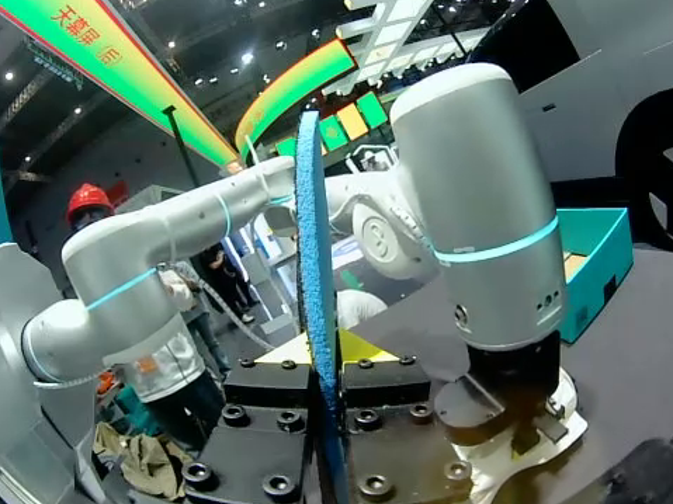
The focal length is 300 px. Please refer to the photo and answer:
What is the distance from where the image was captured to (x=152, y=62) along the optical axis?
4.208 meters

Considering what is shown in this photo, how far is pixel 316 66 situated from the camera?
20.769ft

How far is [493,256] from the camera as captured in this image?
0.522ft

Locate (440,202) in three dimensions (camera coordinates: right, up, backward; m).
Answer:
(0.063, 0.029, -0.172)

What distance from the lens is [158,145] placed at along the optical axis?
637.8 centimetres

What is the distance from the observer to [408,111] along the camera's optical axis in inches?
6.44

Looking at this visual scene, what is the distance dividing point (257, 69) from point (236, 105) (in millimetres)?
1302

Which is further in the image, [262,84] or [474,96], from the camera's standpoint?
[262,84]

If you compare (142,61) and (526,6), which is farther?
(142,61)

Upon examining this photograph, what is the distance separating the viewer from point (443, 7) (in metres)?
5.403

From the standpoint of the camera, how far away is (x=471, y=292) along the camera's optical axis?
17.8cm

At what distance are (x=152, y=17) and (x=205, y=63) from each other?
6.299 ft

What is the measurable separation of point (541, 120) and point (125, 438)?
11.817 feet

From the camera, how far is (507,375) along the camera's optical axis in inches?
7.43

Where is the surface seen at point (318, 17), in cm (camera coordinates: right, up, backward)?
(-37.7, 529.1, -522.6)

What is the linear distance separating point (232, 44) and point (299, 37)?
1.652 metres

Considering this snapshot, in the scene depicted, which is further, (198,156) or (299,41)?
(198,156)
